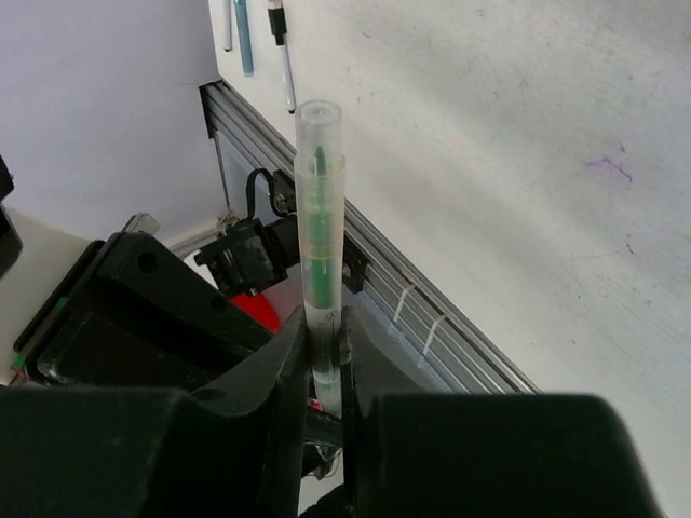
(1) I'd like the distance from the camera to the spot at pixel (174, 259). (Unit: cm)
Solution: Roughly 16.4 cm.
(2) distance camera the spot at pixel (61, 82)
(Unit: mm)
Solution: Roughly 550 mm.
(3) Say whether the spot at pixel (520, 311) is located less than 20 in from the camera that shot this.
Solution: Yep.
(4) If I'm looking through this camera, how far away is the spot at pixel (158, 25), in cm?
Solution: Roughly 57.7 cm.
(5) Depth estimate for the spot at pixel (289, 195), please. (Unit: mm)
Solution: Roughly 574 mm.
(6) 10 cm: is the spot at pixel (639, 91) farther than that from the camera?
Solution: Yep.
